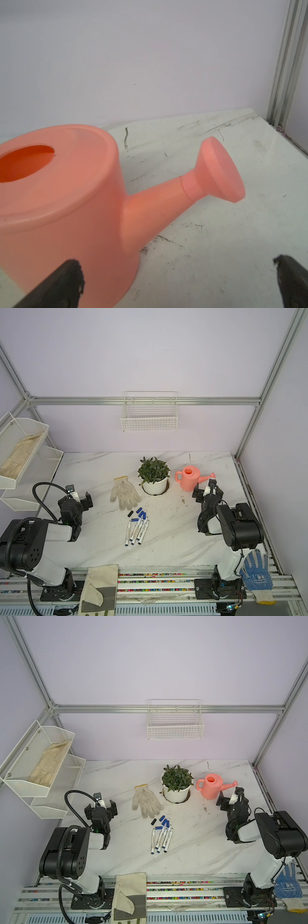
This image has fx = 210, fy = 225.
How much do I need to move up or down, in my own frame, to center the gripper on the pink watering can at [52, 201]?
Up: 19 mm
Is the pink watering can at [52, 201] left or right of the gripper, and by how much?
Left: 61 mm
Tool tip moves 10 mm along its heading. Still short of the pink watering can at [52, 201] afterwards?
Yes
